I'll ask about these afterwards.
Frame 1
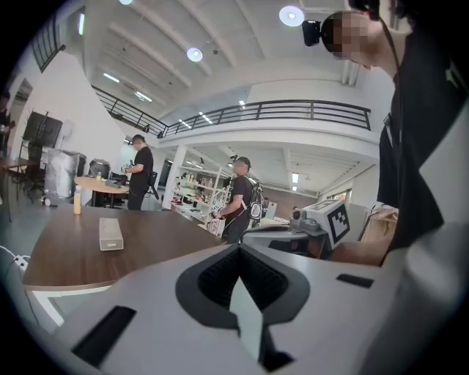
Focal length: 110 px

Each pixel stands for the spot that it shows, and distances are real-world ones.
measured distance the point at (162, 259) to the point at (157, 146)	19 ft.
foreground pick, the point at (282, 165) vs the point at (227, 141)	The point at (227, 141).
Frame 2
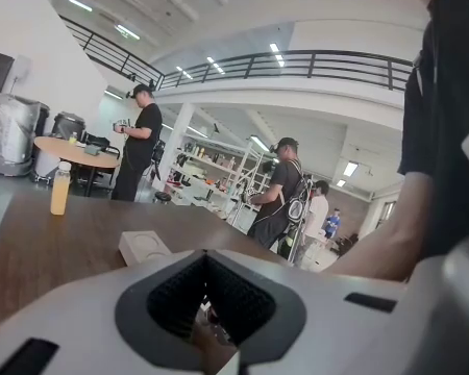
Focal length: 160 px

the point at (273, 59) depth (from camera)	9 ft.
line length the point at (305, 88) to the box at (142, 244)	8 ft.
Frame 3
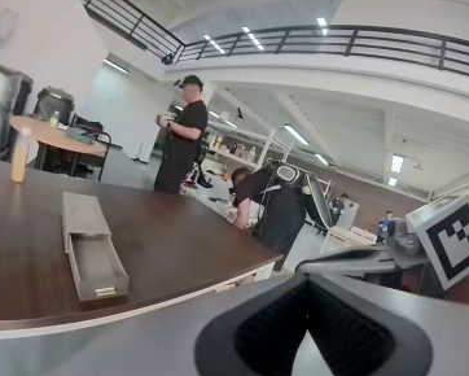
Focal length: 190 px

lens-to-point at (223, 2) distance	14 ft.
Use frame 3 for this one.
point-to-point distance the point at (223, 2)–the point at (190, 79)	15 ft.
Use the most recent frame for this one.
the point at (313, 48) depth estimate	8 ft.
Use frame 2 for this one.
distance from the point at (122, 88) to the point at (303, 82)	16 ft.
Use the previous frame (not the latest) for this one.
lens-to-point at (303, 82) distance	6 ft.
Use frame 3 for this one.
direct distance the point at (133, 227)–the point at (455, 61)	11 ft.
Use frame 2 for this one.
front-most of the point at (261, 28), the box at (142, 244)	The box at (142, 244).
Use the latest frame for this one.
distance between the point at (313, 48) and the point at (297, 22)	9 ft.
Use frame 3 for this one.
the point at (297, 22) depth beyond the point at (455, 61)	10 ft.
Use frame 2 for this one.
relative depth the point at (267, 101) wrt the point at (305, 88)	1 ft.
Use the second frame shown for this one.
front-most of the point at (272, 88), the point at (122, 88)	The point at (272, 88).
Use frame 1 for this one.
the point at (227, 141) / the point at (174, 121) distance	22 ft.
